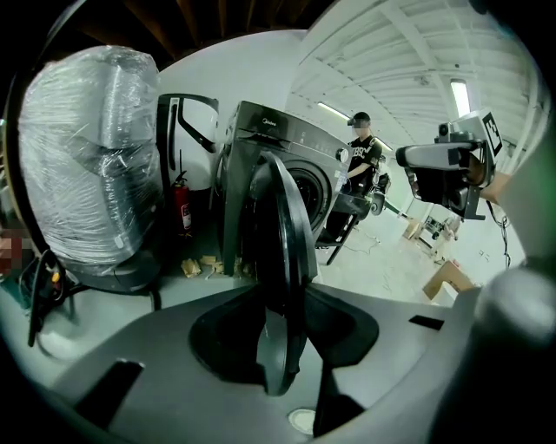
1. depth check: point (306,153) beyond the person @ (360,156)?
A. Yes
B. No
B. No
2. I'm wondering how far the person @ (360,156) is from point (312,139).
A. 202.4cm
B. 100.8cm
B. 100.8cm
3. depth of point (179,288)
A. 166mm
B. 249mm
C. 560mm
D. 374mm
C. 560mm
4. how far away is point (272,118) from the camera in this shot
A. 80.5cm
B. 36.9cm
B. 36.9cm
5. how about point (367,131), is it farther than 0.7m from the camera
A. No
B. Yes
B. Yes
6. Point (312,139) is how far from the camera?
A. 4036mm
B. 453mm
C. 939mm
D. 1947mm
B. 453mm
